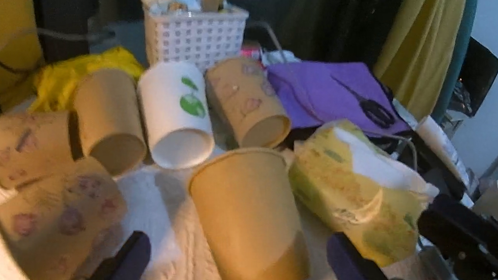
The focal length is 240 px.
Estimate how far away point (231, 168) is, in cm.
13.4
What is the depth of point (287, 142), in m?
0.238
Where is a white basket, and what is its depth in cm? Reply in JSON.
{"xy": [203, 39], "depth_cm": 20.8}
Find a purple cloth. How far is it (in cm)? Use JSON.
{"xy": [312, 98], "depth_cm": 26.6}
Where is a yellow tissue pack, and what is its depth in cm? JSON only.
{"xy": [378, 217], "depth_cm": 14.5}
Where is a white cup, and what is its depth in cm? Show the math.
Position in the image: (171, 89)
Edge pixels: (144, 119), (208, 109)
Span in pixels = √((208 − 144)² + (119 − 109)²) = 65 px
Physical span ≈ 5.4 cm
Depth = focal length × physical span / span in pixels = 240 × 5.4 / 65 = 19.9 cm
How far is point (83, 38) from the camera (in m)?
0.217
